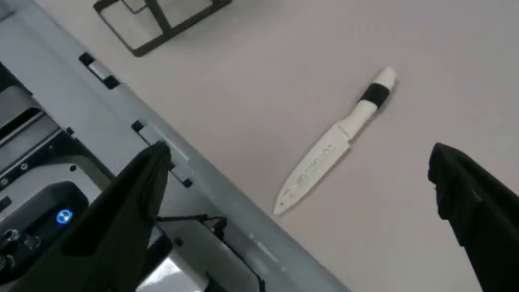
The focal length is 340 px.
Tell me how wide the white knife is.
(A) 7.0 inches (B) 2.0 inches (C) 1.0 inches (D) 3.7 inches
C

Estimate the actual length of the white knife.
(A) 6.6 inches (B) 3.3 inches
A

